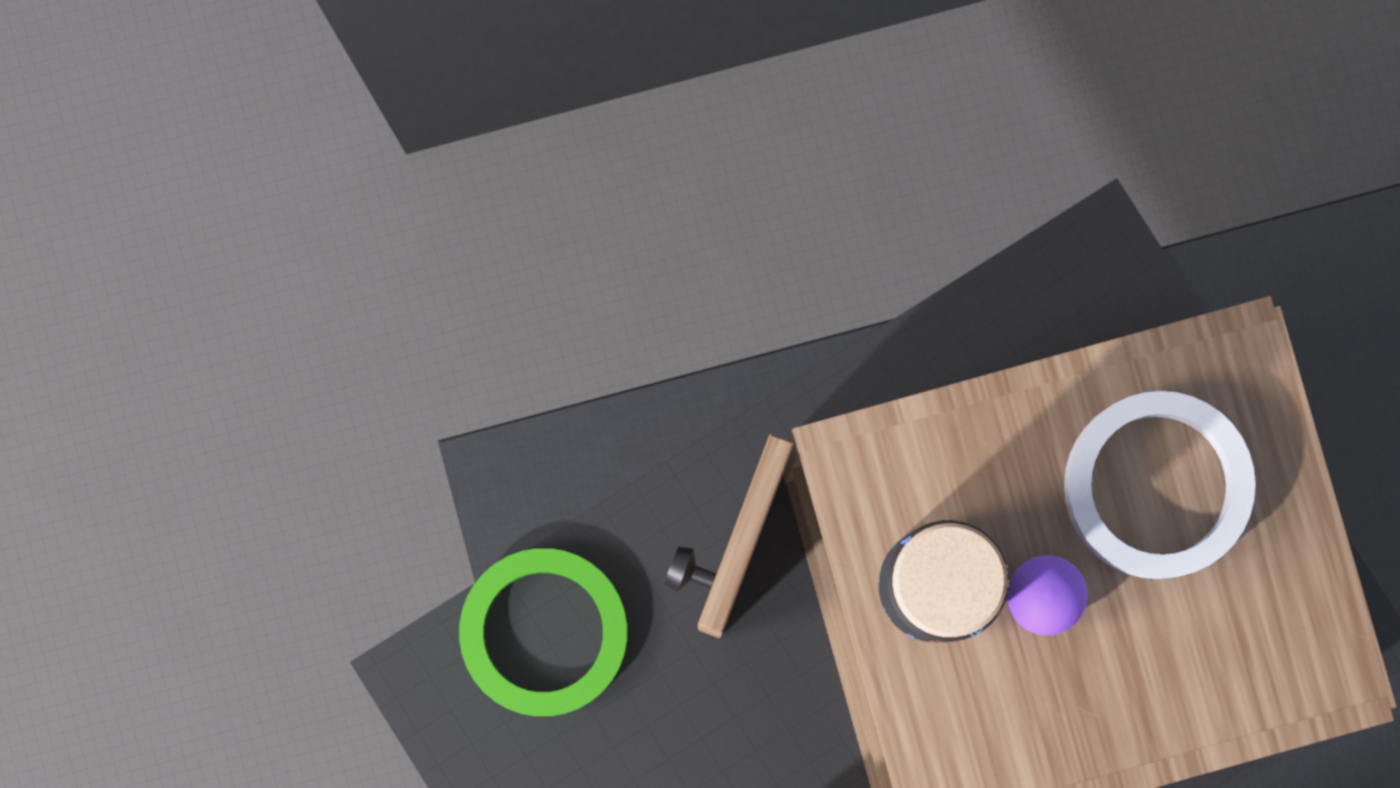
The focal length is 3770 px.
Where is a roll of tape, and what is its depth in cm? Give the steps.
Pixel: (1228, 456)
Opposite edges: (1075, 527), (1243, 443)
Apparent span = √((1243 − 1075)² + (527 − 443)²) = 188 px
Real span ≈ 10.1 cm
Depth = focal length × real span / apparent span = 3770 × 10.1 / 188 = 202.5 cm
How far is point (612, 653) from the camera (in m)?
2.373
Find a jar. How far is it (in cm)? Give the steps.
Pixel: (944, 582)
Opposite edges: (878, 581), (1008, 581)
Apparent span = 1008 − 878 = 130 px
Real span ≈ 6.9 cm
Depth = focal length × real span / apparent span = 3770 × 6.9 / 130 = 200.1 cm
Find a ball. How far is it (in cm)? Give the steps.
Pixel: (1047, 595)
Opposite edges: (1008, 595), (1086, 595)
Apparent span = 1086 − 1008 = 78 px
Real span ≈ 4.1 cm
Depth = focal length × real span / apparent span = 3770 × 4.1 / 78 = 198.2 cm
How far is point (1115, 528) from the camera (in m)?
2.050
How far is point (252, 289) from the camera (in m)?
3.315
